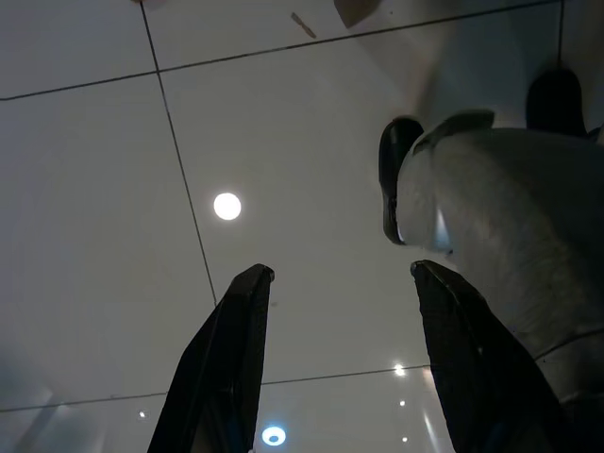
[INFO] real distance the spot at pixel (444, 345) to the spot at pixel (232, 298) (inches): 2.0
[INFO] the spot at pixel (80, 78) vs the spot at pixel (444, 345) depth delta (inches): 19.4
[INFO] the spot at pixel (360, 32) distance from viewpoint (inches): 21.6
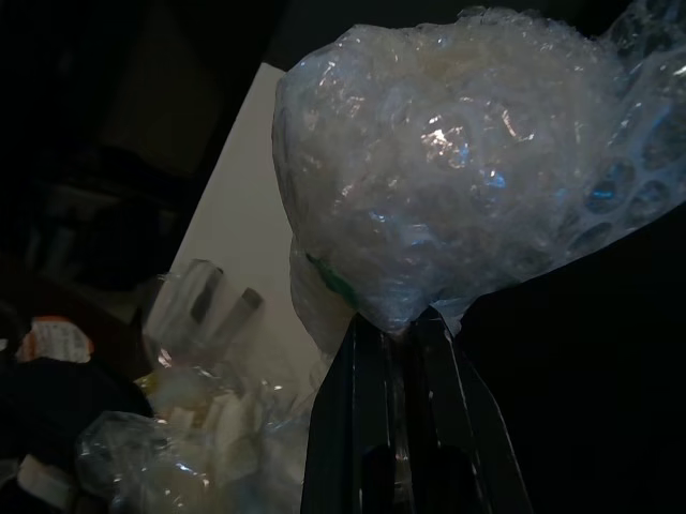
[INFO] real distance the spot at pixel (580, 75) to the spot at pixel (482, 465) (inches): 2.9
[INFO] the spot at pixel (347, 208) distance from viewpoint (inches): 3.1
